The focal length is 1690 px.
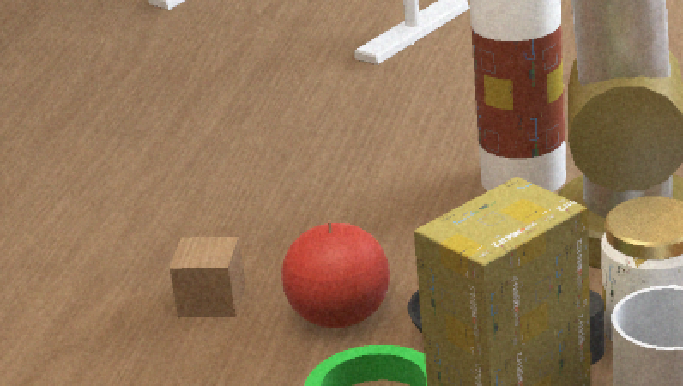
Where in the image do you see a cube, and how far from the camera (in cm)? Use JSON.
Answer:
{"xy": [208, 277], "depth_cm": 133.5}

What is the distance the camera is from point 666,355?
3.617ft

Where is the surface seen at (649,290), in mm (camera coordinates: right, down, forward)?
(214, 68, 1164)

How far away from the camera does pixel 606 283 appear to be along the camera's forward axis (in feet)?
4.075

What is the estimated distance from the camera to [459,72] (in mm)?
1702

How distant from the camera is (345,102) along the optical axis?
1.668 m

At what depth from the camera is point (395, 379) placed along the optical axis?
1252 mm

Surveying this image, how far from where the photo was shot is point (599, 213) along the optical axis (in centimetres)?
136.3

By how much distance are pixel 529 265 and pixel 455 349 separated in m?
0.080

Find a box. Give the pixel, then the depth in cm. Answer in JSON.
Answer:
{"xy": [505, 321], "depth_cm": 109.7}

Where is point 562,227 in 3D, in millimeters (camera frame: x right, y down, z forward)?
(144, 22, 1103)

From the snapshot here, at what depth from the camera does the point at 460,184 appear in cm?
150.3

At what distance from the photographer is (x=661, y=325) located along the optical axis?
3.868 feet
